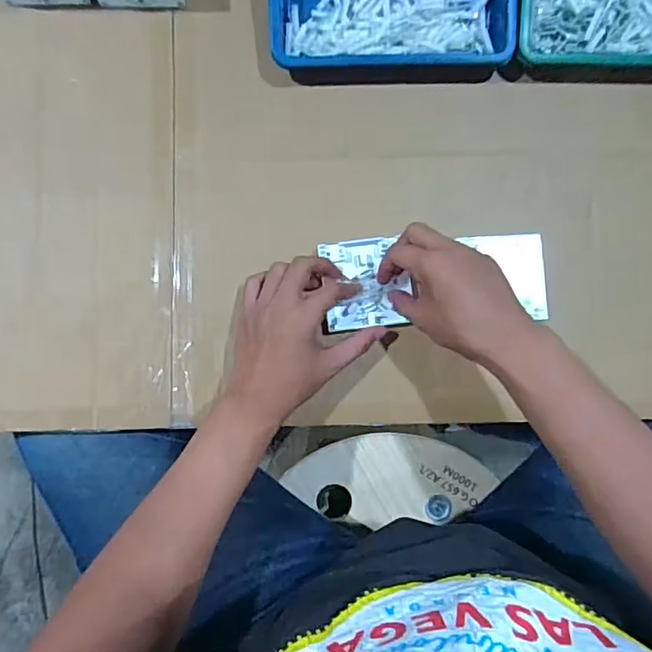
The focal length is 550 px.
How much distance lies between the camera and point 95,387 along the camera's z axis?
53.1 centimetres

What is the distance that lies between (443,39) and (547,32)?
107 mm

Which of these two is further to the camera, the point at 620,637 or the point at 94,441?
the point at 94,441

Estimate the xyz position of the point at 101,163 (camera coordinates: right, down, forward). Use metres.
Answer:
(-0.225, -0.163, 0.546)

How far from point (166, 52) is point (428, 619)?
1.783ft

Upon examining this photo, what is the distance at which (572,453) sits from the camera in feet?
1.317

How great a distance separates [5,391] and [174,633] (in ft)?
0.932

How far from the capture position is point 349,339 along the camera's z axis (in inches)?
19.67

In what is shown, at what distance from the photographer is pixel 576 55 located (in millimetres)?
545

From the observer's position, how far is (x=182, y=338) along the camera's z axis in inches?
21.13

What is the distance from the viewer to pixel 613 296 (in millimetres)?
562

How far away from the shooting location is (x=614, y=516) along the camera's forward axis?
0.391 m

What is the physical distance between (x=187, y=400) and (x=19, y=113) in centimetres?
33.4

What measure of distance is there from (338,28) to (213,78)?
0.134 metres

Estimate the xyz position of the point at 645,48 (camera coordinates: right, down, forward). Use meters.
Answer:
(0.314, -0.273, 0.532)

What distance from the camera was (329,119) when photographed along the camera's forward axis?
58.6cm

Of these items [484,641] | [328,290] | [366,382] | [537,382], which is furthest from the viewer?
[366,382]

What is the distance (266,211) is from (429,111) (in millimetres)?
206

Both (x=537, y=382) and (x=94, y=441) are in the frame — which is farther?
(x=94, y=441)

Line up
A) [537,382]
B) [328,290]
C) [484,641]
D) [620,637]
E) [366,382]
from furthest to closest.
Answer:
[366,382] > [328,290] > [537,382] > [620,637] > [484,641]

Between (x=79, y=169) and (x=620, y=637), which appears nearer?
(x=620, y=637)

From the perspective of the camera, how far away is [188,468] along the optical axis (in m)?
0.435

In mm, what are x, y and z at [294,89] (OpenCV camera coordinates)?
(-33, -249, 569)
